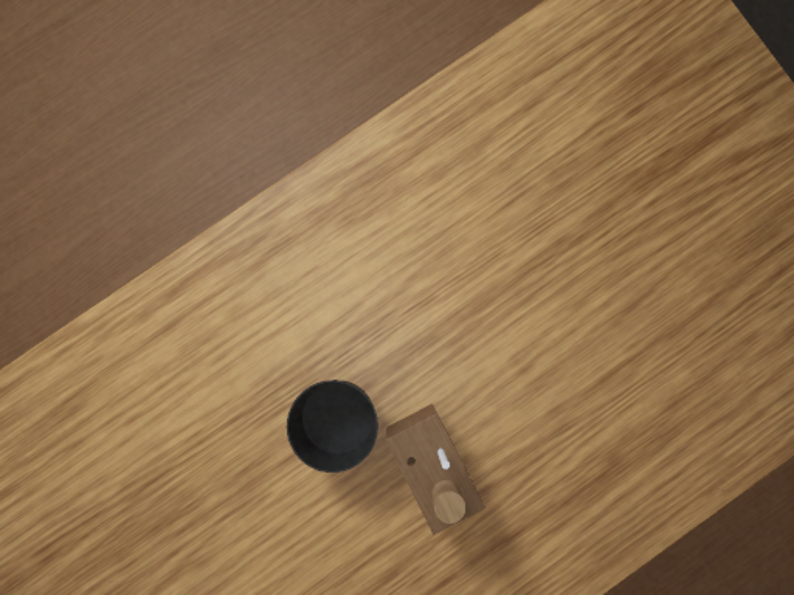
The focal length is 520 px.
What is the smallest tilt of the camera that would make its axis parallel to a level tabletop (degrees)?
87°.

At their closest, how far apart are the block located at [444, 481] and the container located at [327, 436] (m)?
0.008 m.

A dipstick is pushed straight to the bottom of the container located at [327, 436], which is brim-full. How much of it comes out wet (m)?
0.044 m.

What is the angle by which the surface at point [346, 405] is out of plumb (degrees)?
90°.

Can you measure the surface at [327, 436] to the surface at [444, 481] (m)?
0.123 m.

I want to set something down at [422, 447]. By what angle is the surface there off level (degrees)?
0°.

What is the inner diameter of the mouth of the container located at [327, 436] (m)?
0.078 m.

